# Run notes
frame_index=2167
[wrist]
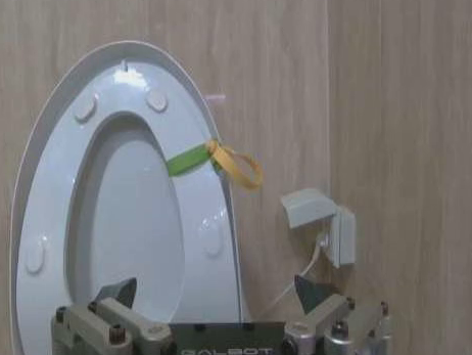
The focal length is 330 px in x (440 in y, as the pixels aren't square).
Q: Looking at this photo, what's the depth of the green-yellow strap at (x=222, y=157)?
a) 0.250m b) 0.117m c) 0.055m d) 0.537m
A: d
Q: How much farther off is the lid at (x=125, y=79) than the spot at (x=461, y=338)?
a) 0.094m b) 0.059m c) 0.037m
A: a
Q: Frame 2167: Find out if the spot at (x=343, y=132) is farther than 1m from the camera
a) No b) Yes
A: a
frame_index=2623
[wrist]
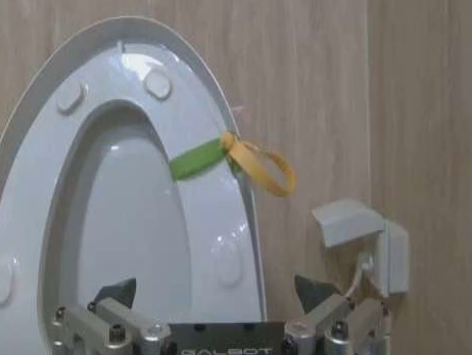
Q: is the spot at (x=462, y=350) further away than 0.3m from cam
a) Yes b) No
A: a
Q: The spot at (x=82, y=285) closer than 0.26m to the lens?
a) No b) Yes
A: a
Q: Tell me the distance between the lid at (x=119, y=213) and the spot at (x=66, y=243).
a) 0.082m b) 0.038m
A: a
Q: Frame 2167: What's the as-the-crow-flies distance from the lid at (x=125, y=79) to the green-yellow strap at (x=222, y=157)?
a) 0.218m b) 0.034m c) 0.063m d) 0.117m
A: a
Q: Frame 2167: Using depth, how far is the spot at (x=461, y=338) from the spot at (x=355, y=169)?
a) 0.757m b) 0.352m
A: b
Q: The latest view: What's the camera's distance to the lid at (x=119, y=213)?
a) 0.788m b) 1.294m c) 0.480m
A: c
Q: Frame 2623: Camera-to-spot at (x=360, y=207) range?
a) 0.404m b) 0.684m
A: b
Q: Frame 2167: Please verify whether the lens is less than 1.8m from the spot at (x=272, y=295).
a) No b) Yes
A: b
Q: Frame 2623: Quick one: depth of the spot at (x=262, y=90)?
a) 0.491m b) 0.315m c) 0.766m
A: c
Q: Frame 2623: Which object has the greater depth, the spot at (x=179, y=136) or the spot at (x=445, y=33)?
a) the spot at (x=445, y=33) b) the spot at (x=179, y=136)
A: a
